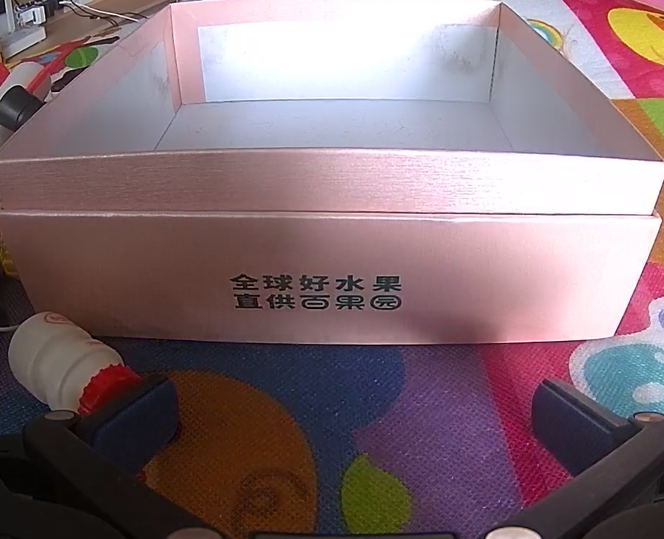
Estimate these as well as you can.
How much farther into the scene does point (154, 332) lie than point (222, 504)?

Relative to the camera, point (154, 332) is deeper than point (222, 504) by 3.8 centimetres.

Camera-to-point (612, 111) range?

Point (612, 111) appears at a camera distance of 15.7 centimetres.

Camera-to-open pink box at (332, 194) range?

The photo places the open pink box at (332, 194) at a depth of 13.7 centimetres.

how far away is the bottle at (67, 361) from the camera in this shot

Seen from the camera, the bottle at (67, 361) lies at a depth of 13.7 centimetres.

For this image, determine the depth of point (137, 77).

Point (137, 77) has a depth from the camera of 23.9 centimetres.

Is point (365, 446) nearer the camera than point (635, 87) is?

Yes.

